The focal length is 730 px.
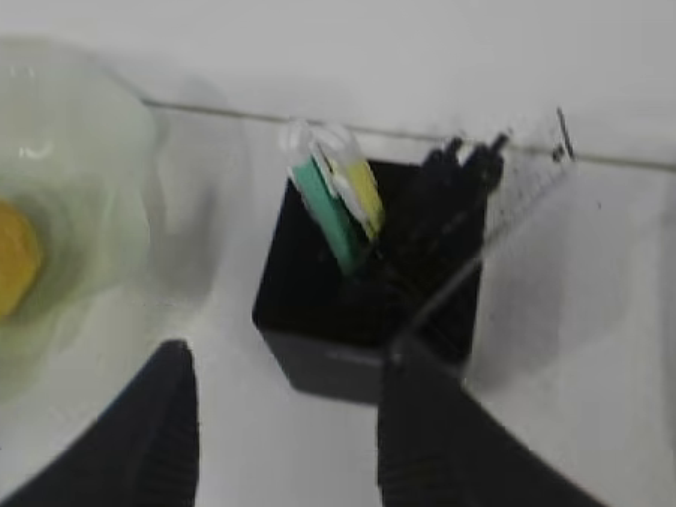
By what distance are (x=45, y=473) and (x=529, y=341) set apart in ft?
0.938

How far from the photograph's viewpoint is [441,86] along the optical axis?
39.8cm

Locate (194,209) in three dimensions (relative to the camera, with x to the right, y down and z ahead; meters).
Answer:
(-0.076, -0.023, 0.385)

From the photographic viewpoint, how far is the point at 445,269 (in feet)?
0.879

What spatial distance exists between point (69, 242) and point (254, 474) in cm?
15.7

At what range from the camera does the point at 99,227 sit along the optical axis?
1.256ft

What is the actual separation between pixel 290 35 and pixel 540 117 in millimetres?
150

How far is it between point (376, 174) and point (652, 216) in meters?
0.156

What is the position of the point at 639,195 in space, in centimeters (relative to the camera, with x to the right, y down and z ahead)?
(14.3, -2.8, 36.2)

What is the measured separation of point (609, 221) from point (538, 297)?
0.052 m

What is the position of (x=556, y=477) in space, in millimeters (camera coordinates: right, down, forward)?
(23, 24, 82)

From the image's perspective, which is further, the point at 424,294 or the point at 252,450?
the point at 252,450

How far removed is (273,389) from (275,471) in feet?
0.117

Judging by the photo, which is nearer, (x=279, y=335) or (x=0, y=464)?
(x=279, y=335)

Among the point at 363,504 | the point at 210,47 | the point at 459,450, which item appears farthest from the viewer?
the point at 210,47

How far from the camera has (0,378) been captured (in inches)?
13.84

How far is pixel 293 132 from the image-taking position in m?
0.254

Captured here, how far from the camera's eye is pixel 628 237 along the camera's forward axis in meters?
0.354

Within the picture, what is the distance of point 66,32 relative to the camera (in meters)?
0.447

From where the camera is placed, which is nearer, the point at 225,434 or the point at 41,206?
the point at 225,434

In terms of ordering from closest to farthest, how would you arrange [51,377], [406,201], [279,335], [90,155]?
[279,335], [406,201], [51,377], [90,155]

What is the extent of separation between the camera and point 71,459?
0.082m

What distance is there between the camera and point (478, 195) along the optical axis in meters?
0.261
